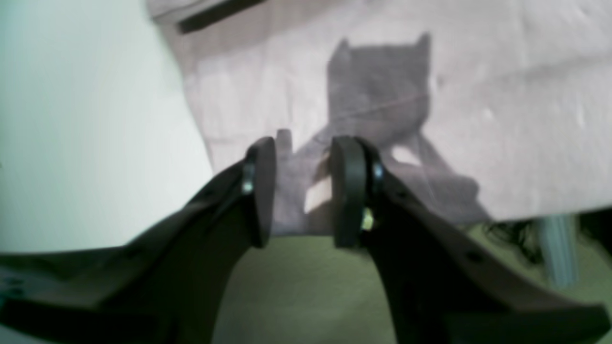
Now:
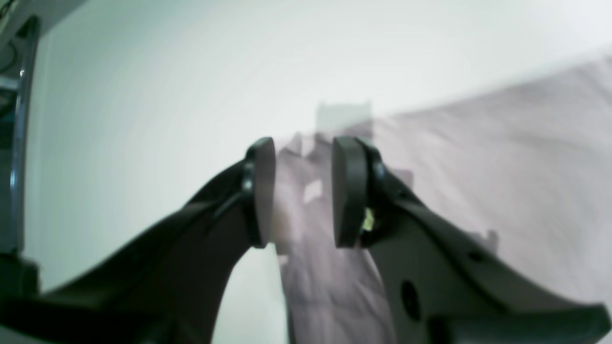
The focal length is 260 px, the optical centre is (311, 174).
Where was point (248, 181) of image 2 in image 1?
on the gripper
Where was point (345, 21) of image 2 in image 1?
out of view
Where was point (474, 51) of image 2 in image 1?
out of view
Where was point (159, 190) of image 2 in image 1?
out of view
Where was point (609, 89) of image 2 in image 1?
out of view
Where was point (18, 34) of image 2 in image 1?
out of view
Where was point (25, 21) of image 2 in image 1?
out of view
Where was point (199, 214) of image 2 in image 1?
on the gripper
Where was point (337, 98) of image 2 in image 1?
out of view
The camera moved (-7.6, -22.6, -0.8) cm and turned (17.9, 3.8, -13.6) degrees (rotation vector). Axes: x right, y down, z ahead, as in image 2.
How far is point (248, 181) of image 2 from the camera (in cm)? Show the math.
Match in image 1: it moves with the camera, so can't triangulate
Estimated depth ≈ 8.9 cm
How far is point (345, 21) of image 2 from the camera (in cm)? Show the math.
Match in image 1: out of view, so can't triangulate
Estimated depth ≈ 19.9 cm
